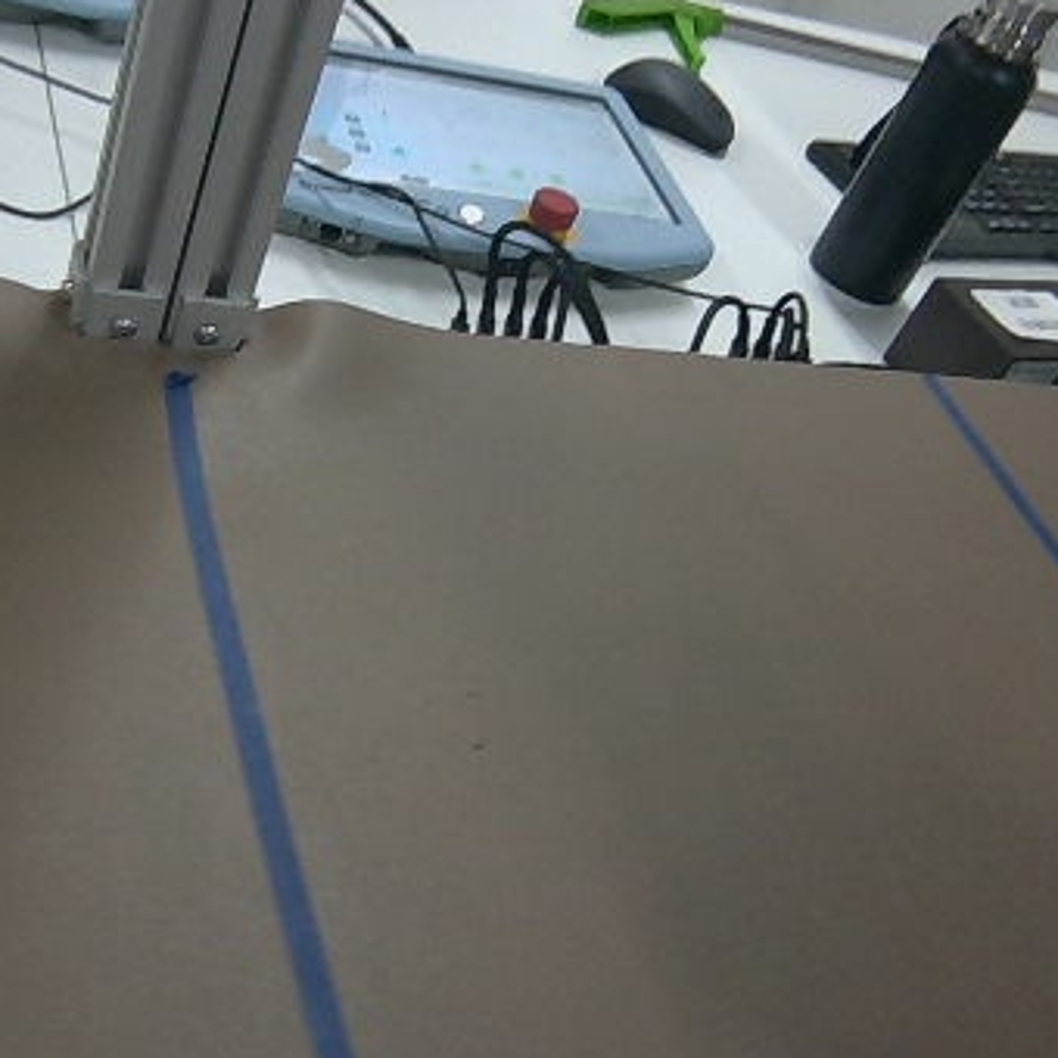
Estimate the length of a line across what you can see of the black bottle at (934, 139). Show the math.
Physical size ≈ 6.7 cm
Edges: (894, 113), (980, 169)
Size in pixels = √((980 - 894)² + (169 - 113)²) = 103 px
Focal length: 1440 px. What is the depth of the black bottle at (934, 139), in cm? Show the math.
Distance from the camera = focal length · physical size / size in pixels = 1440 · 6.7 / 103 = 93.7 cm
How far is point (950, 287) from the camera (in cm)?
91.8
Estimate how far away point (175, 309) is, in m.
0.539
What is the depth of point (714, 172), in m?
1.088
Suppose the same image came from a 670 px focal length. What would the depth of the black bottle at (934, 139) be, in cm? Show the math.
Distance from the camera = focal length · physical size / size in pixels = 670 · 6.7 / 103 = 43.6 cm
